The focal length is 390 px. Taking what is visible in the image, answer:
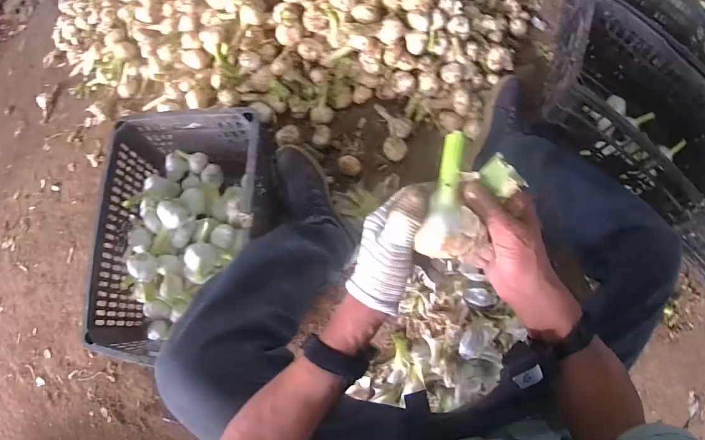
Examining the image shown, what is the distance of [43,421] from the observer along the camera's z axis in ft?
2.21

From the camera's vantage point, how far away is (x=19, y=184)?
0.84 meters

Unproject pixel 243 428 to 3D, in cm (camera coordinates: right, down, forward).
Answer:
(-9.3, 19.9, 31.5)

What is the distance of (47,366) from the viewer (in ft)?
2.33

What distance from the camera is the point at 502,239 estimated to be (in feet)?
1.07

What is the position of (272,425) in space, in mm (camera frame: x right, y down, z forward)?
(-65, 191, 314)

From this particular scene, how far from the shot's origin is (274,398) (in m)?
0.33

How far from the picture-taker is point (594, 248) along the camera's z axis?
20.85 inches

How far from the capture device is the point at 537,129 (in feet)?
2.69

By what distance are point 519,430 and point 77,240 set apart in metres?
1.01

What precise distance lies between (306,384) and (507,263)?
0.21 m

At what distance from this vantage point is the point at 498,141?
0.73 metres

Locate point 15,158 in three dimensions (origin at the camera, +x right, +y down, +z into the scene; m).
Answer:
(-1.067, -0.173, 0.871)

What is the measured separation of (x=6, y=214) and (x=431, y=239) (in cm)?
119.3

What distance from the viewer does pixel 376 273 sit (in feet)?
1.12
